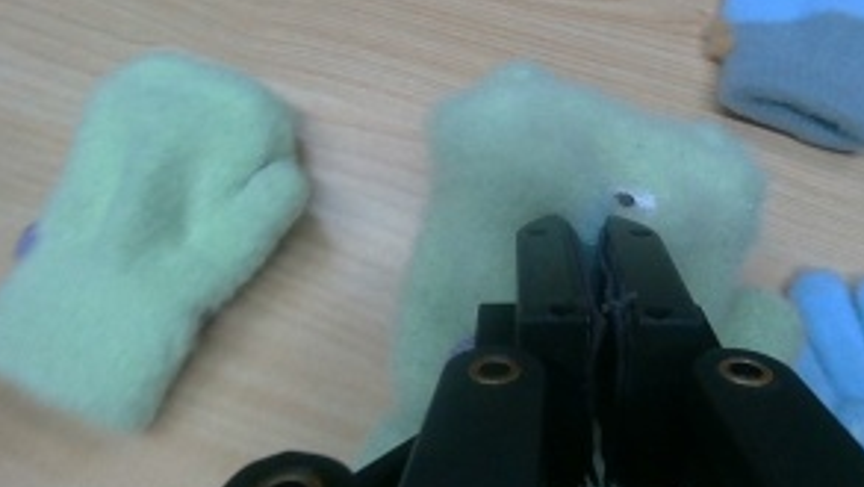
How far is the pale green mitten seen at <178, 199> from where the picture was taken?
around 0.186 m
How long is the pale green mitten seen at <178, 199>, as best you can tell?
around 0.108 m
